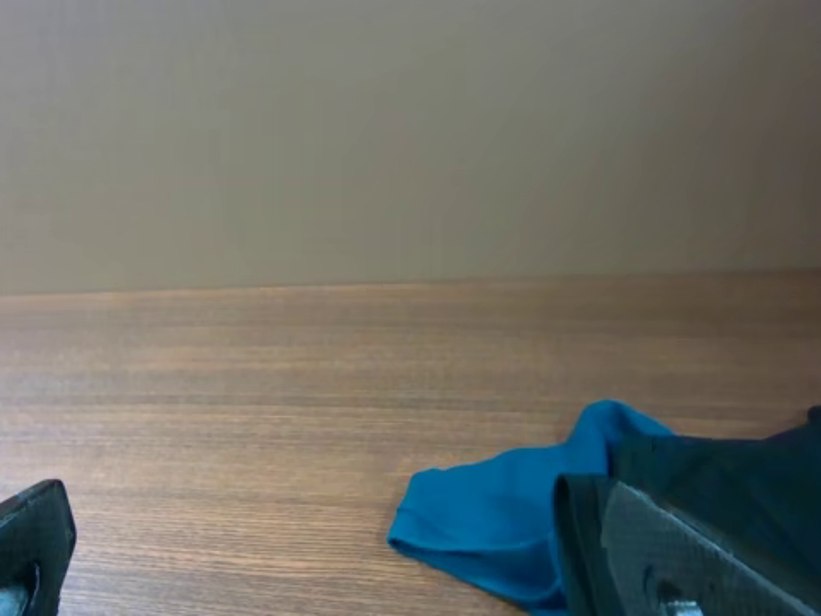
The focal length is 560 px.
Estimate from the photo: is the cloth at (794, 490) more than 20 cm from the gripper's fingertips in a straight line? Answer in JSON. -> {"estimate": true}
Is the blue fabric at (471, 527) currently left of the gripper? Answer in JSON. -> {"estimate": false}
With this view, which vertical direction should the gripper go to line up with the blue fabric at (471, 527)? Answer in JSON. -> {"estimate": "down"}
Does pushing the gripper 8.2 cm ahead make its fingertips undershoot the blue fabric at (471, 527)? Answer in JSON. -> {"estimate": true}
